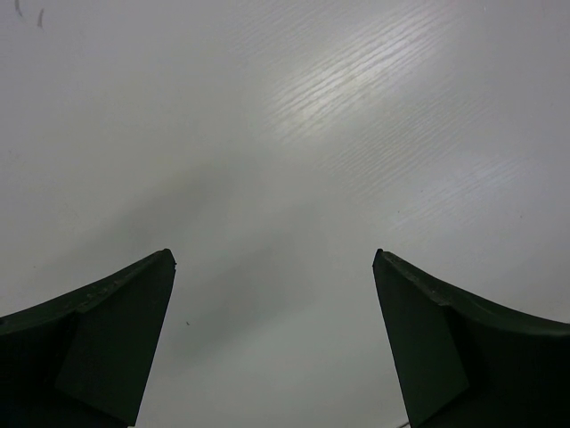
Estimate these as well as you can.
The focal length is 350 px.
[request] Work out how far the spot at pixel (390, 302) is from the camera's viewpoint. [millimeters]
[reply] about 126 millimeters
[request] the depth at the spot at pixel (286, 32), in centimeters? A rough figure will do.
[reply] about 26 centimeters
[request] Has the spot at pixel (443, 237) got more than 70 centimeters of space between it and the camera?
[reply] no
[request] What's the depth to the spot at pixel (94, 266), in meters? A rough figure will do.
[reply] about 0.29 meters
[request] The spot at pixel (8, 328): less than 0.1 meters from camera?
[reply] yes
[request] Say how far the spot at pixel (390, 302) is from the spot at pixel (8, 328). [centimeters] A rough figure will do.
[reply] about 11 centimeters
